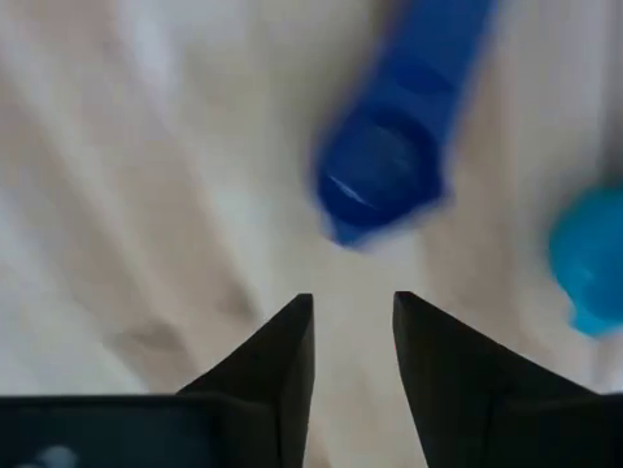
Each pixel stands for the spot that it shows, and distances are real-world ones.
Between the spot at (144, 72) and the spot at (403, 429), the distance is 25.1 centimeters.
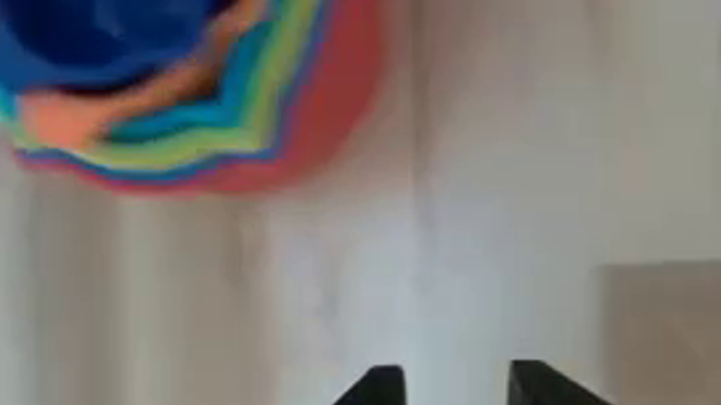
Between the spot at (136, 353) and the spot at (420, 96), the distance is 11.0 centimeters.
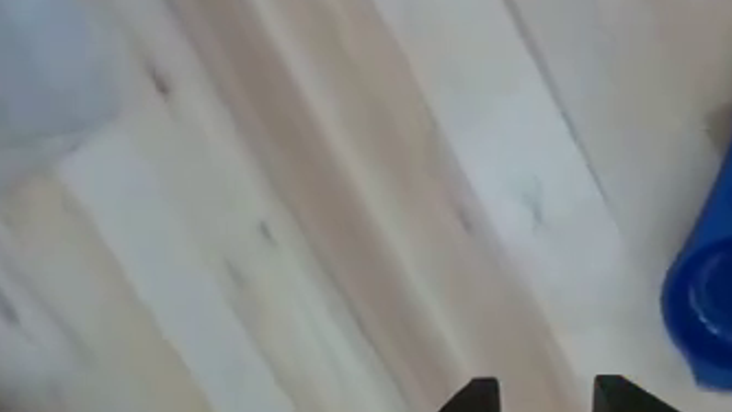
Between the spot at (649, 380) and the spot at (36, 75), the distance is 30.3 centimeters.
